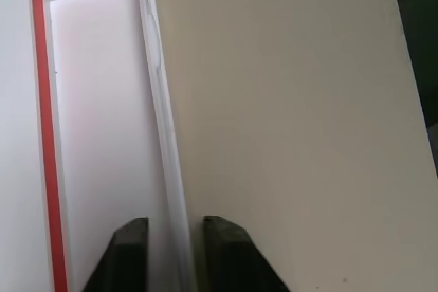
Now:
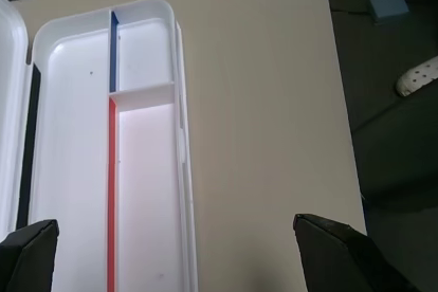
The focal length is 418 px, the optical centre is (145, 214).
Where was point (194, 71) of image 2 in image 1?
out of view
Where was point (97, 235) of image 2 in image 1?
[33, 191]
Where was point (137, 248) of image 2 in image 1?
[95, 206]
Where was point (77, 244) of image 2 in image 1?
[3, 208]
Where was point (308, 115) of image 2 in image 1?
out of view
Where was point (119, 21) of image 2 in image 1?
out of view
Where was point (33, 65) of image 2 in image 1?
out of view
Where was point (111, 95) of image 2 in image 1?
out of view
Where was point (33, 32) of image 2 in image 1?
out of view
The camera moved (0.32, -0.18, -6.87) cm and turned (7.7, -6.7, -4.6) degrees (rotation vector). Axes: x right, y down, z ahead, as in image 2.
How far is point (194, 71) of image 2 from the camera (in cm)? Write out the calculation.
Match in image 1: out of view, so can't triangulate
Estimated depth ≈ 22.8 cm
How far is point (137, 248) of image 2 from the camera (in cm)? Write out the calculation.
Match in image 1: (95, 206)
Lens distortion: small
Without the rotation = (95, 206) rotated by (-7.7, 6.7, 4.6) degrees = (143, 260)
Disparity in y = 260 - 248 = 12 px
Pixels from centre = 260 - 214 = 46 px
Depth = (focal length × move down - pixels from centre × move ahead) / disparity = (418 × (-0.18) - 46 × (-6.87)) / 12 = (-75.24 - (-316.02)) / 12 = 240.78 / 12 = 20.1 cm
